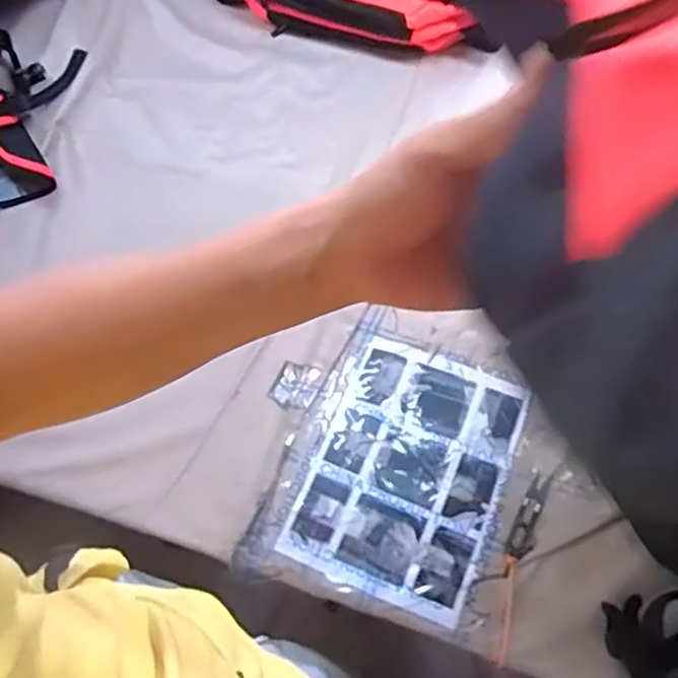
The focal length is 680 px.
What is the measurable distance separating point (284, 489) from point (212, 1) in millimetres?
823

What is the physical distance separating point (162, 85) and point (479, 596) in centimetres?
86.1

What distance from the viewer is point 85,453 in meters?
0.810

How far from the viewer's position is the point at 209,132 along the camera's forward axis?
3.309 feet

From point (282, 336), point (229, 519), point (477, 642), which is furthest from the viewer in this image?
point (282, 336)

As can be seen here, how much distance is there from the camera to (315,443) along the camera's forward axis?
0.792 m

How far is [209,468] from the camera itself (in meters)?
0.782

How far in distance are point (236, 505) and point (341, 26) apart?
0.737 m

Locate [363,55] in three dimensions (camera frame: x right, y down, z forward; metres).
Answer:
(0.038, -0.436, 1.045)

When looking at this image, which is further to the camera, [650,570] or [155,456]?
[155,456]

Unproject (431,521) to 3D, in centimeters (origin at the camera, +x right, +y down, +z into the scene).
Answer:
(10.2, 20.0, 74.7)

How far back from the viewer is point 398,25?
3.307 ft

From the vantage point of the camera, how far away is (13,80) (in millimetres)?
1072

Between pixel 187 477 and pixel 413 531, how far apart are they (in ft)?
0.863

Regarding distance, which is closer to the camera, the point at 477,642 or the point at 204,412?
the point at 477,642

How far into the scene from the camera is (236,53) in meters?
1.084

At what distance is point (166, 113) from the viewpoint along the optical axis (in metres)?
1.038

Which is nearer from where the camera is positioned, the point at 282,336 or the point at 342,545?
the point at 342,545

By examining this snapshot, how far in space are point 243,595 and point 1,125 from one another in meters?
0.880

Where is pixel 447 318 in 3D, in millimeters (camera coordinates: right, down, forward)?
(138, -27, 869)

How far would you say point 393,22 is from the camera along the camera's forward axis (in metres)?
1.007

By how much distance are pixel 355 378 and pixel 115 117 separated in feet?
1.876

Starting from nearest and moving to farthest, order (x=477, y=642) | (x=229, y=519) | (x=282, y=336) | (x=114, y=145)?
(x=477, y=642) < (x=229, y=519) < (x=282, y=336) < (x=114, y=145)
